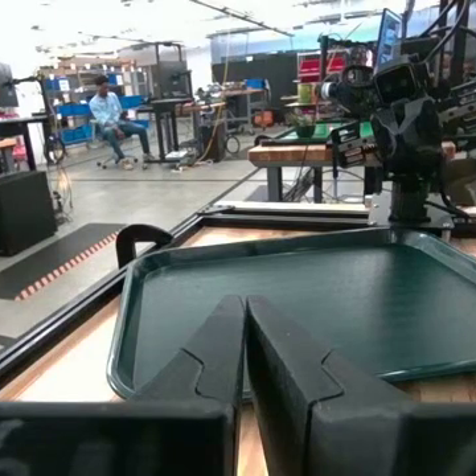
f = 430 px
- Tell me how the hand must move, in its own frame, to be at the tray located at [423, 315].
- right by 22.3 cm; down by 17.8 cm; forward by 31.1 cm
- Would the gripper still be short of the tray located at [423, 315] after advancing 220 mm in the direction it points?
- yes
